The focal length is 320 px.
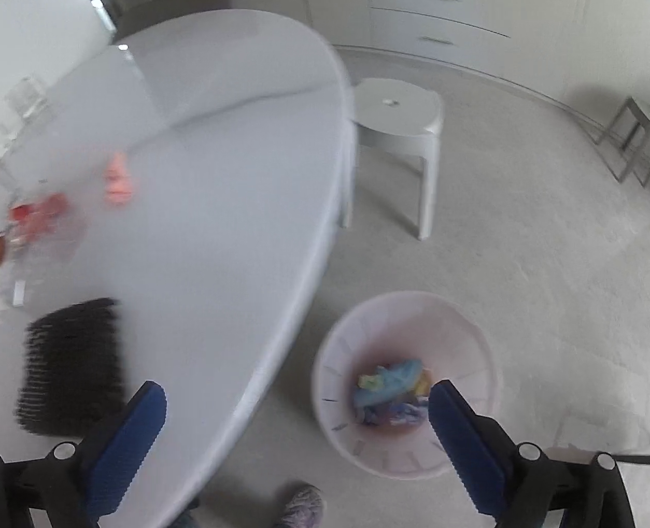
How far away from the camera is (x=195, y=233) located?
0.243 m

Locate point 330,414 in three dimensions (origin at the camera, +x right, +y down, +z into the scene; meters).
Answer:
(0.011, 0.212, 0.415)

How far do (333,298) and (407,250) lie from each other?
300mm

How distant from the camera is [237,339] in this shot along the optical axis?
19.9 cm

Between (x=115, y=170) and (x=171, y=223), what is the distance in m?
0.099

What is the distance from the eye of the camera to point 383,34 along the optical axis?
155.6 cm

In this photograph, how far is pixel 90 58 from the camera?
64.2cm

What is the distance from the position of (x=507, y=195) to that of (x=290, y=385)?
3.562ft

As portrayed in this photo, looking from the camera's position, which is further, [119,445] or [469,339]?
[469,339]

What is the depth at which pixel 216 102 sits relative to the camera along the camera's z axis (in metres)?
0.331

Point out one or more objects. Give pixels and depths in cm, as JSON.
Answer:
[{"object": "white stool", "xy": [401, 114], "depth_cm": 75.2}, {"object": "pale pink trash bin", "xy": [406, 384], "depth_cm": 56.0}]

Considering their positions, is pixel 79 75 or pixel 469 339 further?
pixel 79 75

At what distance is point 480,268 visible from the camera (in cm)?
99.4

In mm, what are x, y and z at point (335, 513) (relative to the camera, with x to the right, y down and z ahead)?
(46, 698, 699)

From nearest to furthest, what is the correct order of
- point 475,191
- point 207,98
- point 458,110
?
point 207,98, point 475,191, point 458,110

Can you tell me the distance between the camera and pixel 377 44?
164.0 centimetres

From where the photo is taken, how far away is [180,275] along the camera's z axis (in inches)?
8.92

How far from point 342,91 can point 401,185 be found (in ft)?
3.006
